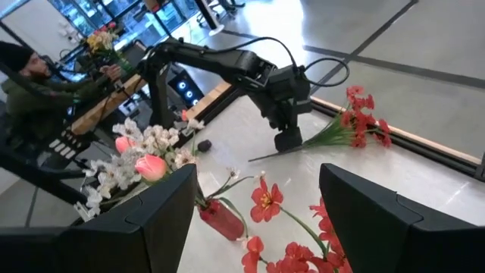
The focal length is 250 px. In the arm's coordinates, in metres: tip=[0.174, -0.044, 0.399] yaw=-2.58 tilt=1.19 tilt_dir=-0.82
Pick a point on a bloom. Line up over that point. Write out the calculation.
Bloom: at (250, 258)
Where the gripper would land: below the picture
Offset right in the picture ≈ -0.077 m
Offset up in the picture ≈ 0.024 m
Picture right, in the arm's axes = (cos(yaw), sin(yaw)) = (cos(-2.58), sin(-2.58)) = (-0.846, -0.533)
Picture up, in the arm's axes = (-sin(yaw), cos(yaw)) = (0.533, -0.846)
Move = offset right × picture right + offset up × picture up = -0.077 × (-0.846, -0.533) + 0.024 × (0.533, -0.846) = (0.078, 0.021) m
Goal = tip + move = (0.174, -0.044) + (0.078, 0.021) = (0.252, -0.023) m
Distance to move = √(0.078² + 0.021²) = 0.081 m
Already lined up (within 0.02 m)? 0.081 ≥ 0.02, so no
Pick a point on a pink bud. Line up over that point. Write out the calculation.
Pink bud: at (150, 166)
Where the gripper would land: below the picture
Offset right in the picture ≈ -0.197 m
Offset up in the picture ≈ 0.143 m
Picture right, in the arm's axes = (cos(yaw), sin(yaw)) = (cos(-2.58), sin(-2.58)) = (-0.846, -0.533)
Picture up, in the arm's axes = (-sin(yaw), cos(yaw)) = (0.533, -0.846)
Move = offset right × picture right + offset up × picture up = -0.197 × (-0.846, -0.533) + 0.143 × (0.533, -0.846) = (0.243, -0.016) m
Goal = tip + move = (0.174, -0.044) + (0.243, -0.016) = (0.417, -0.060) m
Distance to move = √(0.243² + (-0.016)²) = 0.244 m
Already lined up (within 0.02 m)? 0.244 ≥ 0.02, so no
